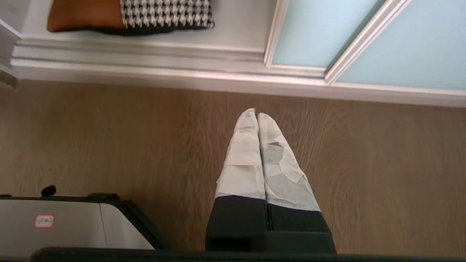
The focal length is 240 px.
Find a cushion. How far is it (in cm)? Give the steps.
Position in the image: (123, 17)
Edges: (48, 17), (212, 17)
Span in pixels = 212 - 48 = 164 px
Actual span ≈ 42.4 cm
Depth = focal length * actual span / span in pixels = 240 * 42.4 / 164 = 62.0 cm
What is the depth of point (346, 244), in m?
0.691
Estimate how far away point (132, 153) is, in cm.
70.7
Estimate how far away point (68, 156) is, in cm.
70.0
